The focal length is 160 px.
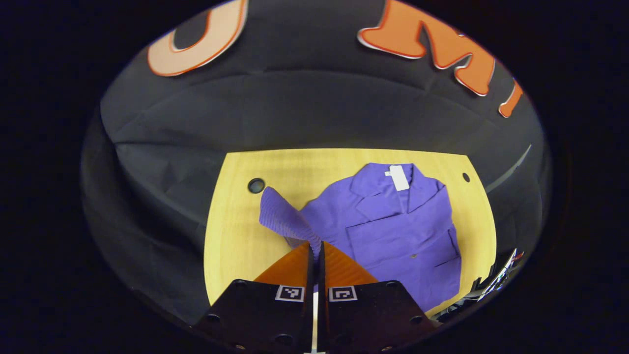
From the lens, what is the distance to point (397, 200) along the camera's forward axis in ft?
1.469

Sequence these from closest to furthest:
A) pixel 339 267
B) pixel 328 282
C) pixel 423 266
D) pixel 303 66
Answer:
pixel 328 282 < pixel 339 267 < pixel 303 66 < pixel 423 266

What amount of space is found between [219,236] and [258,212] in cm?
15.7

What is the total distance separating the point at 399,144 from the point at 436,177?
0.742ft

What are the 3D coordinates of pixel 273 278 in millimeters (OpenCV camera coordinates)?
(-25, 67, 76)

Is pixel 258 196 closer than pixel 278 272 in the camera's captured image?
No

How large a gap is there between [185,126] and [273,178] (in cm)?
35.8

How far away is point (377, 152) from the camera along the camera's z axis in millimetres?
558

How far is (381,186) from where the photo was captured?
1.604 feet

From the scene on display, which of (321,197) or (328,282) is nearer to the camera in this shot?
(328,282)

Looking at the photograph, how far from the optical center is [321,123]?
409 mm

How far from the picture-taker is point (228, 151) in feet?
1.618

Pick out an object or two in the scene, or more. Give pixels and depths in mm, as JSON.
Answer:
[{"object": "purple jacket", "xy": [393, 230], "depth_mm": 386}, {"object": "sleeve", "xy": [283, 217], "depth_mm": 174}, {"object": "yellow bench", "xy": [236, 236], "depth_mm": 390}]

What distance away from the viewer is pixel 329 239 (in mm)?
393

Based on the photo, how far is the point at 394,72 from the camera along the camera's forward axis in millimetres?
221

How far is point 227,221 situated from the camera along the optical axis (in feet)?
1.359

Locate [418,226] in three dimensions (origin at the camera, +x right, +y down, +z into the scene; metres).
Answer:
(0.317, 0.158, 0.382)

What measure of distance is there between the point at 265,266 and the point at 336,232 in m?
0.222
